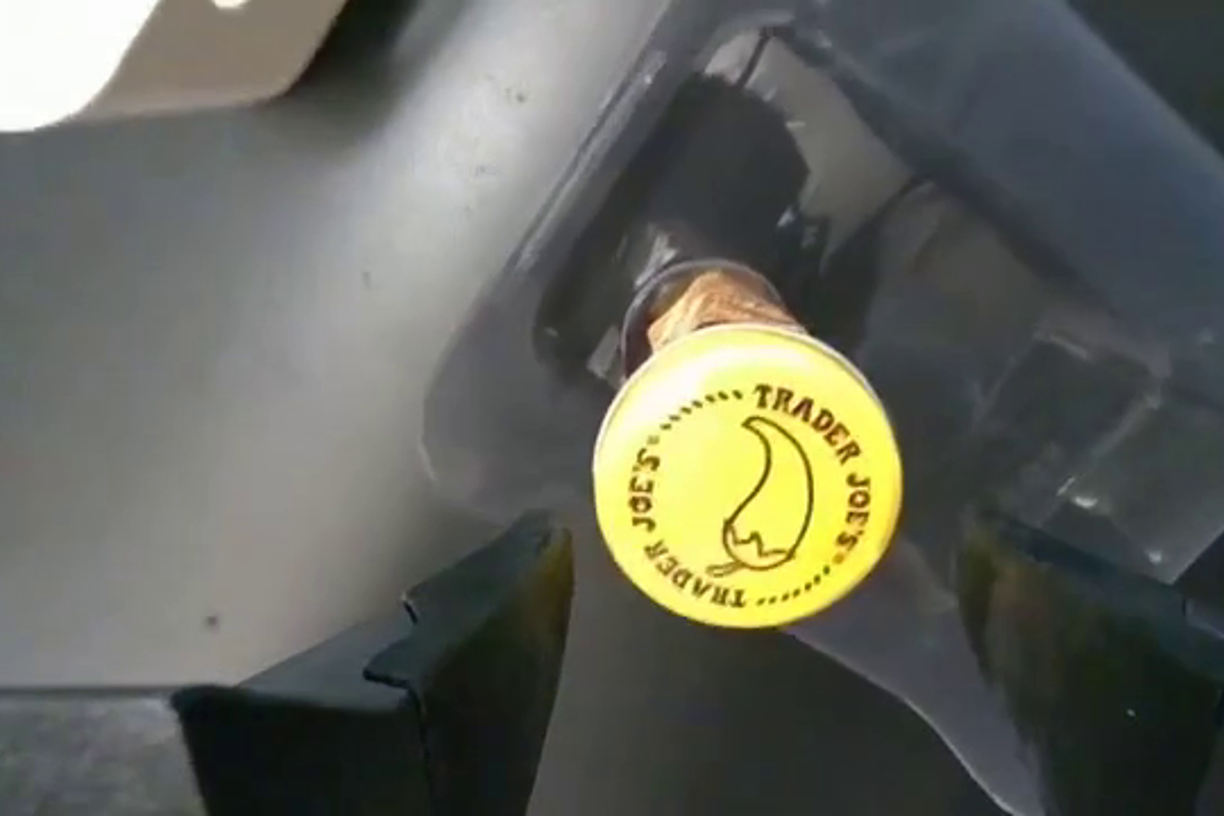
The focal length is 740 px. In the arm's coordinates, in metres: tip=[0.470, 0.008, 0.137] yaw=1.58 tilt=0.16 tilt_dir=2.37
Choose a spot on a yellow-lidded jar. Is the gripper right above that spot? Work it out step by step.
Yellow-lidded jar: pixel (749, 504)
Going straight down, the gripper lands at: (753, 528)
Offset right in the picture ≈ -0.001 m
Offset up in the picture ≈ 0.004 m
Picture right, in the arm's axes = (cos(yaw), sin(yaw)) = (cos(1.58), sin(1.58)) = (-0.009, 1.000)
Picture up, in the arm's axes = (-sin(yaw), cos(yaw)) = (-1.000, -0.009)
Move = offset right × picture right + offset up × picture up = -0.001 × (-0.009, 1.000) + 0.004 × (-1.000, -0.009) = (-0.004, -0.001) m
Goal = tip + move = (0.470, 0.008) + (-0.004, -0.001) = (0.466, 0.007) m
Distance to move = √((-0.004)² + (-0.001)²) = 0.004 m
Lined up (within 0.02 m)? 0.004 < 0.02, so yes
